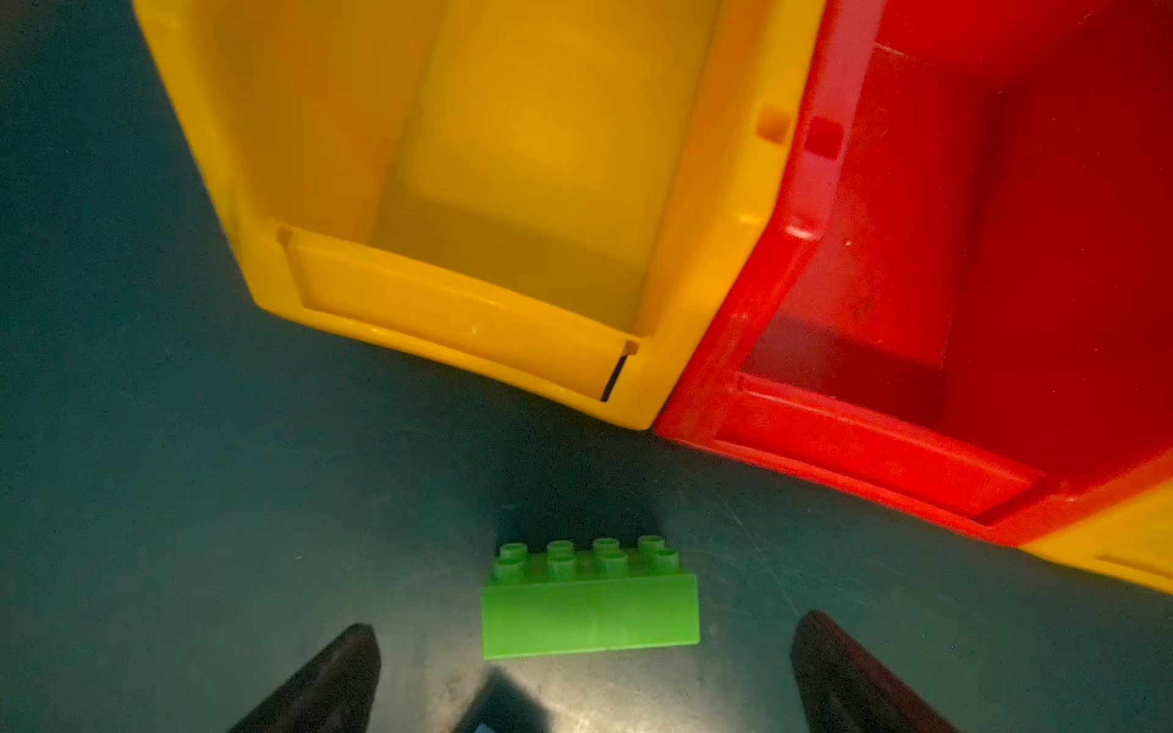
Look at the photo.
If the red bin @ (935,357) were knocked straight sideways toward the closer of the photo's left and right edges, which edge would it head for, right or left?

Right.

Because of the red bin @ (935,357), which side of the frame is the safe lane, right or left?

Left.

